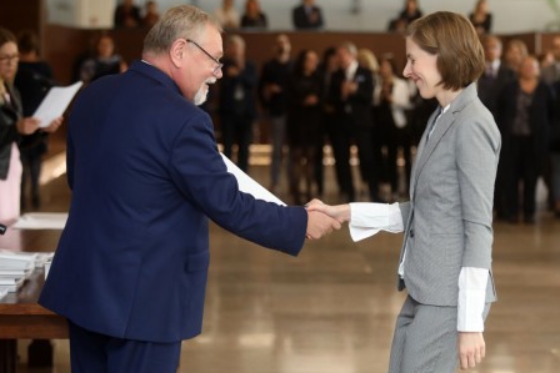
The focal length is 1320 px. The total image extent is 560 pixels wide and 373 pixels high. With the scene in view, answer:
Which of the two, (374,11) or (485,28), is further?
(374,11)

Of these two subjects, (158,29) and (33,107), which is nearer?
(158,29)

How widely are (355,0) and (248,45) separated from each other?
16.4 feet

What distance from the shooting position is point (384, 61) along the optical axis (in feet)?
46.6

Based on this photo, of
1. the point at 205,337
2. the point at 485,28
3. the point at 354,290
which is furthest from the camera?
the point at 485,28

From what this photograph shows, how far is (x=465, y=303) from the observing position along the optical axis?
133 inches

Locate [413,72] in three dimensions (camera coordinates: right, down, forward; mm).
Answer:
(350, -299, 3466)

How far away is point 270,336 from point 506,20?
1894 cm

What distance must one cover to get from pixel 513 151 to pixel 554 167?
93 centimetres

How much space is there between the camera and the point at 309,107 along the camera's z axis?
14.4 m

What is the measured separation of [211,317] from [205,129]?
14.5 feet

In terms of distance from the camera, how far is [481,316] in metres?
3.39

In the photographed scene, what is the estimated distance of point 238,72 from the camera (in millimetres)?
14432

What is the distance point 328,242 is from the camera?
11.1 meters

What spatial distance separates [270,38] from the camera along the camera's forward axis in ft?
66.9

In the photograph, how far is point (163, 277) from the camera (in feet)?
11.0

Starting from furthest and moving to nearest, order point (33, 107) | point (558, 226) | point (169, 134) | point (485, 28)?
point (485, 28), point (558, 226), point (33, 107), point (169, 134)

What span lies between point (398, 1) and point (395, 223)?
21.5 meters

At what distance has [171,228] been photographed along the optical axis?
3.36 m

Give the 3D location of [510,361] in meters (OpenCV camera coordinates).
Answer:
(1.16, 0.88, 6.60)

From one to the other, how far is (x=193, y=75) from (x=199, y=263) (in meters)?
0.49

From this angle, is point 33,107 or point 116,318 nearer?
point 116,318

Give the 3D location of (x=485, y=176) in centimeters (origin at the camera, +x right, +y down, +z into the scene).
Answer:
(53, -3, 337)
